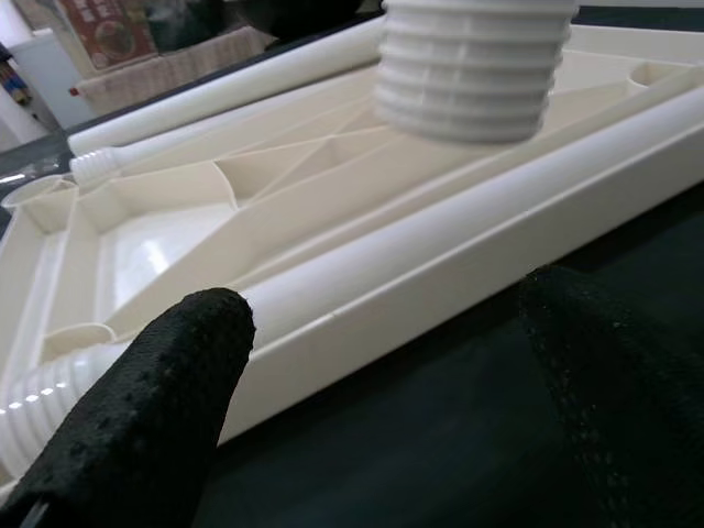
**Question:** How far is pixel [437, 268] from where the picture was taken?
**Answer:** 161 millimeters.

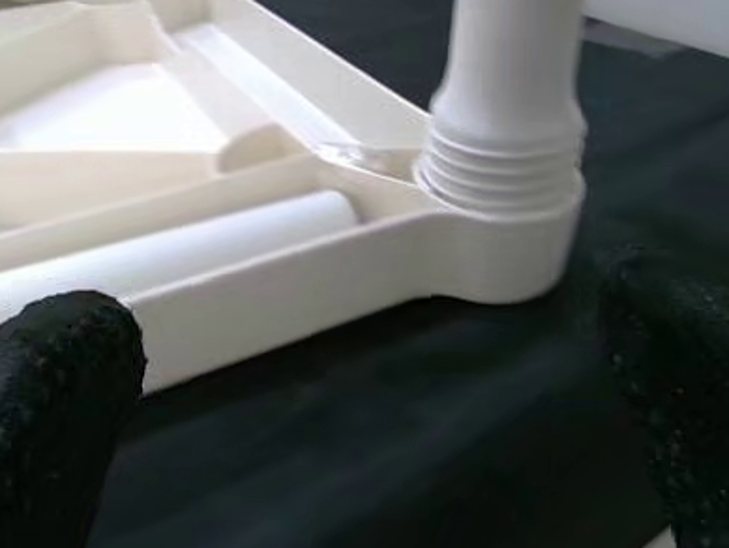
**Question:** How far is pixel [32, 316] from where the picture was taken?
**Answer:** 84 millimeters.

